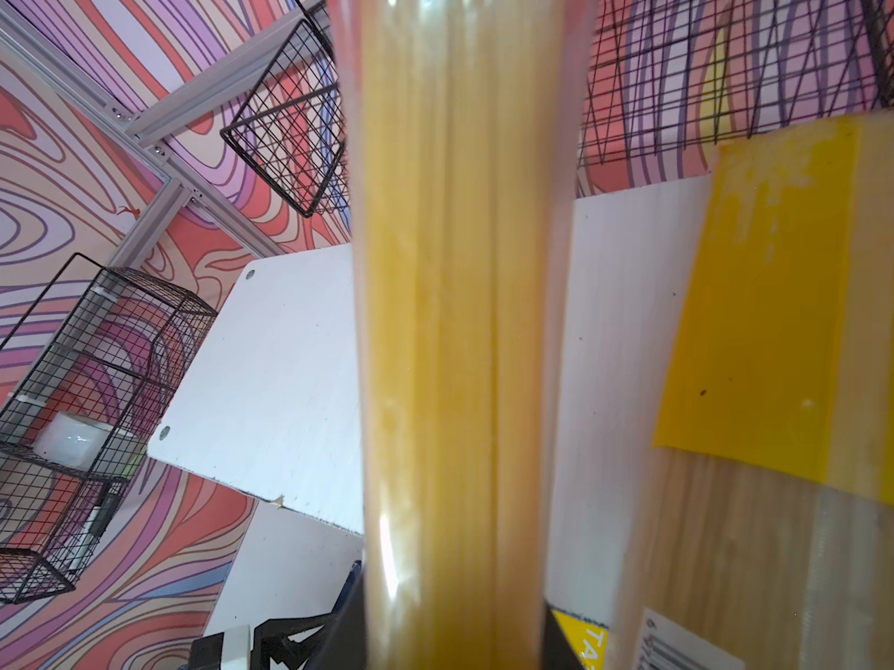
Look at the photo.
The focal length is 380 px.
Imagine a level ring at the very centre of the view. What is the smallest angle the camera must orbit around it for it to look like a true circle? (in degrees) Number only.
42
